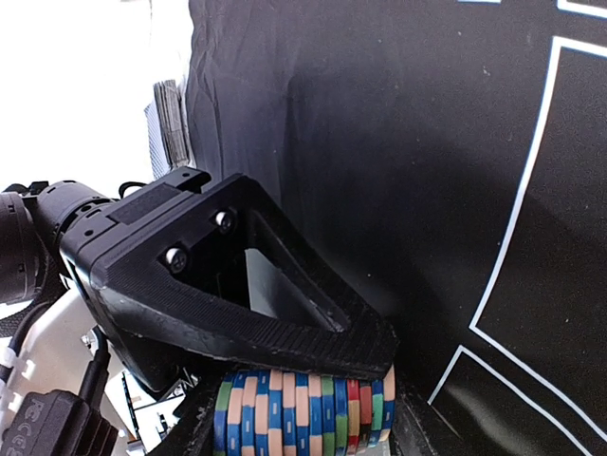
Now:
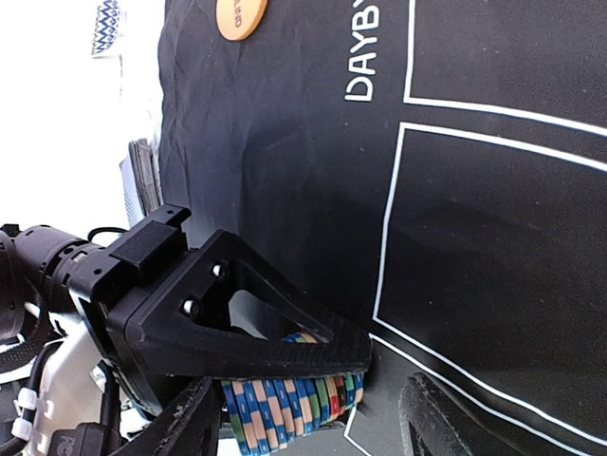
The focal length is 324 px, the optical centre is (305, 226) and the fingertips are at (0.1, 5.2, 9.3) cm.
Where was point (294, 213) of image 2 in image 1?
[364, 163]
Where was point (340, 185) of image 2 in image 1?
[442, 126]
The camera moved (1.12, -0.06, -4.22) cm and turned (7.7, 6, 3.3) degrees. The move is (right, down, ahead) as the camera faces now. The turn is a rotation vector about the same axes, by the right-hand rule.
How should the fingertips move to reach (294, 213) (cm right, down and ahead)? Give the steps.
Match in image 1: (364, 163)
Lens distortion: small
Without the rotation = (364, 163) rotated by (-7.7, -6, -3.3) degrees = (326, 206)
Shift in x = 326 − 294 = 32 px
Pixels from centre = 326 − 305 = 21 px
Depth = (focal length × move right − pixels from centre × move ahead) / shift = (324 × 1.12 − 21 × (-4.22)) / 32 = (362.88 − (-88.62)) / 32 = 451.5 / 32 = 14.1 cm
Right of the camera = (x − centre x) × depth / focal length = (294 − 305) × 14.1 / 324 = -0.5 cm
Down from the camera = (y − centre y) × depth / focal length = (213 − 226) × 14.1 / 324 = -0.6 cm
Offset = (right, down, depth) − fingertips = (-0.5, -0.6, 14.1) − (0.1, 5.2, 9.3) = (-0.6, -5.8, 4.8) cm
Between the fingers? no
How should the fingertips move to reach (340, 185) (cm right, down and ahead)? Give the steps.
Match in image 1: (442, 126)
Lens distortion: too large to triangulate
Estimated depth ≈ 11.7 cm
Right of the camera = (x − centre x) × depth / focal length = (340 − 305) × 11.7 / 324 = 1.3 cm
Down from the camera = (y − centre y) × depth / focal length = (185 − 226) × 11.7 / 324 = -1.5 cm
Offset = (right, down, depth) − fingertips = (1.3, -1.5, 11.7) − (0.1, 5.2, 9.3) = (1.2, -6.7, 2.4) cm
Between the fingers? no
